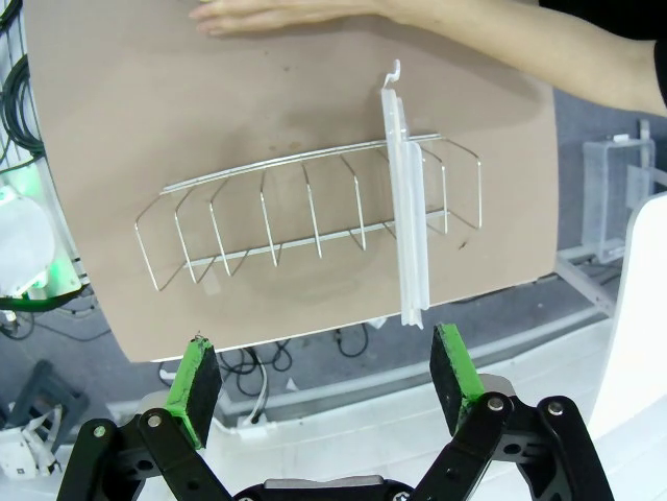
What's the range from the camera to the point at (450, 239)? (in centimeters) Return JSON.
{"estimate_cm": 42.5}

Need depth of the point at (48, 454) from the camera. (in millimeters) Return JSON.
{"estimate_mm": 1149}

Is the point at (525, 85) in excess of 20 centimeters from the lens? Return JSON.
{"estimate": true}

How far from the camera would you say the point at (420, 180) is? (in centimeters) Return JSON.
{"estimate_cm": 23.7}

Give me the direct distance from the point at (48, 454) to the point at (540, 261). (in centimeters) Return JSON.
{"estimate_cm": 190.8}

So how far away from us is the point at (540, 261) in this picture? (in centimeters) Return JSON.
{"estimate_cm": 45.0}

